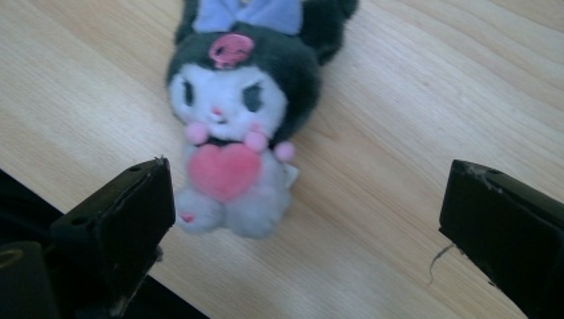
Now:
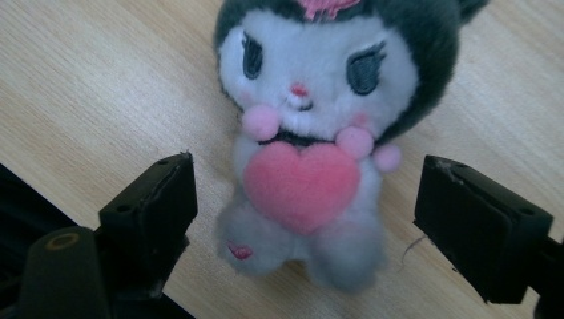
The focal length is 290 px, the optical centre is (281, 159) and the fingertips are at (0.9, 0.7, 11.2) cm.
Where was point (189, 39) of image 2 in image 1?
[155, 79]
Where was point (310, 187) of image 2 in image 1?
[225, 170]
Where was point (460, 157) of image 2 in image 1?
[356, 151]
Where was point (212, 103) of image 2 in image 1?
[173, 123]
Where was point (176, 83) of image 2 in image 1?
[147, 110]
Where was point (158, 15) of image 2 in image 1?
[132, 63]
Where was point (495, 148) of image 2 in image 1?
[381, 144]
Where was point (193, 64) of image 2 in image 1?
[158, 96]
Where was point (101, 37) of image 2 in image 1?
[91, 81]
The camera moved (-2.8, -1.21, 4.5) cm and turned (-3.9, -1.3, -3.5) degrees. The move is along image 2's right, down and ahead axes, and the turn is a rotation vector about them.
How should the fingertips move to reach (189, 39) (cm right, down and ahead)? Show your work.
Same point in image 1: (155, 79)
Lens distortion: small
With the camera's turn undone = (155, 79) rotated by (3.9, 1.3, 3.5) degrees = (166, 51)
Shift in x = 166 - 189 = -23 px
Pixels from centre = 166 - 281 = -115 px
Depth = (focal length * move right - pixels from centre * move ahead) / shift = (290 * (-2.8) - (-115) * 4.5) / (-23) = (-812 - (-517.5)) / (-23) = -294.5 / (-23) = 12.8 cm
Right of the camera = (x - centre x) * depth / focal length = (189 - 281) * 12.8 / 290 = -4.1 cm
Down from the camera = (y - centre y) * depth / focal length = (39 - 159) * 12.8 / 290 = -5.3 cm
From the fingertips = (right, down, depth) - fingertips = (-4.1, -5.3, 12.8) - (0.9, 0.7, 11.2) = (-5.0, -6.0, 1.6) cm
Between the fingers? no
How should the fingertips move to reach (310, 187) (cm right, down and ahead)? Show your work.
Same point in image 1: (225, 170)
Lens distortion: small
With the camera's turn undone = (225, 170) rotated by (3.9, 1.3, 3.5) degrees = (232, 147)
Shift in x = 232 - 310 = -78 px
Pixels from centre = 232 - 281 = -49 px
Depth = (focal length * move right - pixels from centre * move ahead) / shift = (290 * (-2.8) - (-49) * 4.5) / (-78) = (-812 - (-220.5)) / (-78) = -591.5 / (-78) = 7.6 cm
Right of the camera = (x - centre x) * depth / focal length = (310 - 281) * 7.6 / 290 = 0.8 cm
Down from the camera = (y - centre y) * depth / focal length = (187 - 159) * 7.6 / 290 = 0.7 cm
From the fingertips = (right, down, depth) - fingertips = (0.8, 0.7, 7.6) - (0.9, 0.7, 11.2) = (-0.1, 0.0, -3.6) cm
Between the fingers? maybe
